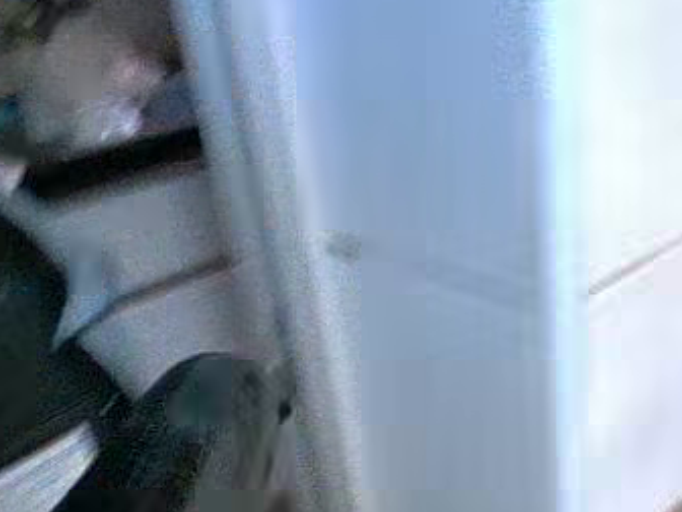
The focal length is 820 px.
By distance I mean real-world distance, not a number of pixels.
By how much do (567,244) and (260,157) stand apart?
0.139 m

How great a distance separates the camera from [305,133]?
12.93 inches

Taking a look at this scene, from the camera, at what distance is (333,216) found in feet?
1.093

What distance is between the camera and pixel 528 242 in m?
0.254

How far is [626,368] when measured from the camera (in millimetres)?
291

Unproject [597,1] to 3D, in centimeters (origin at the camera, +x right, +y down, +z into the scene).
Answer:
(7.4, -7.4, 23.5)

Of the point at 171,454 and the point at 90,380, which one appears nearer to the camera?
the point at 171,454

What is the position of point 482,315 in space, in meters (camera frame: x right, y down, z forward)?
(0.050, 0.021, 0.283)

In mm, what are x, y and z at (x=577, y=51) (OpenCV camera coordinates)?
(69, -59, 236)

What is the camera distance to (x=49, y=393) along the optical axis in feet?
1.202

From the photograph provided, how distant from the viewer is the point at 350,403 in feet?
1.205

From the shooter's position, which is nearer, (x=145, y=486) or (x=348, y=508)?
(x=145, y=486)

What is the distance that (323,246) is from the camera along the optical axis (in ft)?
1.128

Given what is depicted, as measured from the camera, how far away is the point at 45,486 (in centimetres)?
36.3

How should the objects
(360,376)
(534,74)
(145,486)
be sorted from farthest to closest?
(360,376) → (534,74) → (145,486)

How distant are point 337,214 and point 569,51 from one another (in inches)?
4.91

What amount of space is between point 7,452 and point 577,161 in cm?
26.0

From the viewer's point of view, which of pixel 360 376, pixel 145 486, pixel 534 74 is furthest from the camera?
pixel 360 376

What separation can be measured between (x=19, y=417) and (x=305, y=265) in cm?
13.7

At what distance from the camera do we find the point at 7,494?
351mm

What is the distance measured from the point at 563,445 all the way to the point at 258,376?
208 mm

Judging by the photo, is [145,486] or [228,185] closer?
[145,486]

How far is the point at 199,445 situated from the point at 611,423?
9.82 inches
